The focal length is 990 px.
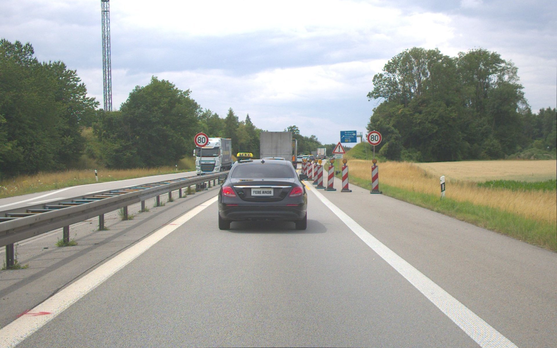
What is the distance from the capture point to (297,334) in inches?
328

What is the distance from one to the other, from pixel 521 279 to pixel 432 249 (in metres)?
3.86

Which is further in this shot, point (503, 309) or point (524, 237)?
point (524, 237)

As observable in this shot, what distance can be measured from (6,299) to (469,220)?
48.0 feet

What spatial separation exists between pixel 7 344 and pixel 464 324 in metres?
3.91

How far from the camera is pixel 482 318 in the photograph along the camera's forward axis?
925cm

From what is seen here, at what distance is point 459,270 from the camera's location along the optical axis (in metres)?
13.1

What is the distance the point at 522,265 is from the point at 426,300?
12.9 ft

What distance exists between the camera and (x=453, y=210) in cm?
2672

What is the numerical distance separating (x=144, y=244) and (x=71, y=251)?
53.2 inches

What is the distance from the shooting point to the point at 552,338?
26.8 ft

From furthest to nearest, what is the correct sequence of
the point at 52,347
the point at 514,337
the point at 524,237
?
the point at 524,237, the point at 514,337, the point at 52,347

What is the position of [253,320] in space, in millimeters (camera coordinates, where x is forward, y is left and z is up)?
(9146, 209, -1369)

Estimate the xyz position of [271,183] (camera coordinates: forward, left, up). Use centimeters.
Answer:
(1916, 11, -25)

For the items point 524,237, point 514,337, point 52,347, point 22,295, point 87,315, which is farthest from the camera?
point 524,237

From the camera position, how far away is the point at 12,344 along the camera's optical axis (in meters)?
7.84

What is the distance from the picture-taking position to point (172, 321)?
29.6ft

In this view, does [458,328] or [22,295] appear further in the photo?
[22,295]

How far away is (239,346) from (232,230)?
12082 mm

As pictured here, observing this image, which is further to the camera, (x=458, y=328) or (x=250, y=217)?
(x=250, y=217)

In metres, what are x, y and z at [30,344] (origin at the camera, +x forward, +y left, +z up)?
(7.90, 1.95, -1.37)

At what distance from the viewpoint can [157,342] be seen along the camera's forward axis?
26.5 feet

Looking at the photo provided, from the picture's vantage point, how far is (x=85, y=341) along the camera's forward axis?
26.2ft
